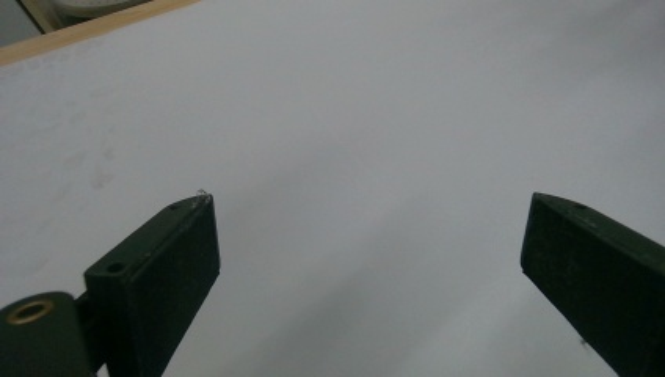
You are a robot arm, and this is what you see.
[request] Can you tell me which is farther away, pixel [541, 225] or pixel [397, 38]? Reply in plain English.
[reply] That would be pixel [397, 38].
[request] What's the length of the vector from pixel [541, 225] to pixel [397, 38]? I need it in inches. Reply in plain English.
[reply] Roughly 9.3 inches.
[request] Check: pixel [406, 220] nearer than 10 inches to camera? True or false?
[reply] true
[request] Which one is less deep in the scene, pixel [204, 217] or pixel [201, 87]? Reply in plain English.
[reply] It looks like pixel [204, 217] is nearer.
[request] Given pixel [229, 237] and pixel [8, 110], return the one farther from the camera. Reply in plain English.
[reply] Pixel [8, 110] is the more distant one.
